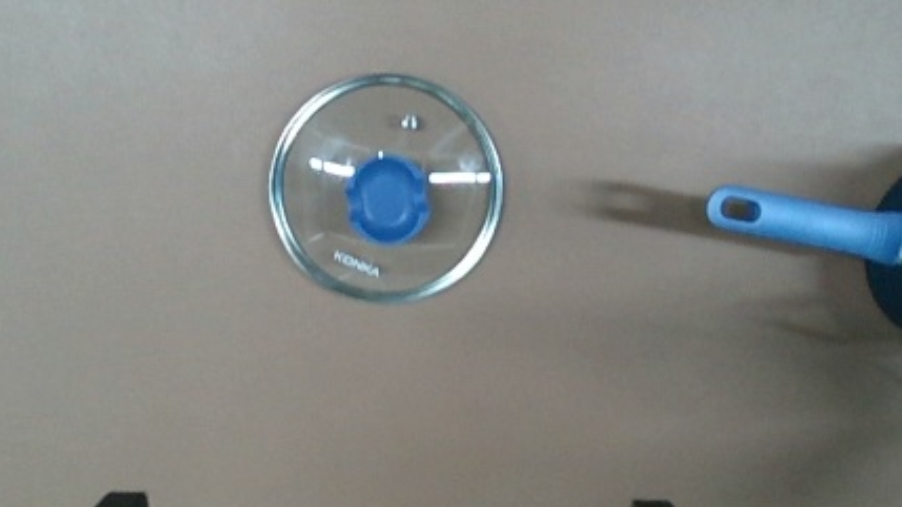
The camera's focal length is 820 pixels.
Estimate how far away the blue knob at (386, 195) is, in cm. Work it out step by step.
Actual size: about 6.1 cm
Opposite edges: (381, 156), (394, 245)
Size in pixels = sqrt((394 - 381)^2 + (245 - 156)^2) = 90 px
Distance = focal length * actual size / size in pixels = 820 * 6.1 / 90 = 55.6 cm
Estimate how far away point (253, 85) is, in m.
0.59
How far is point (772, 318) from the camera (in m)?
0.65
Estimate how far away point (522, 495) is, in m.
0.66
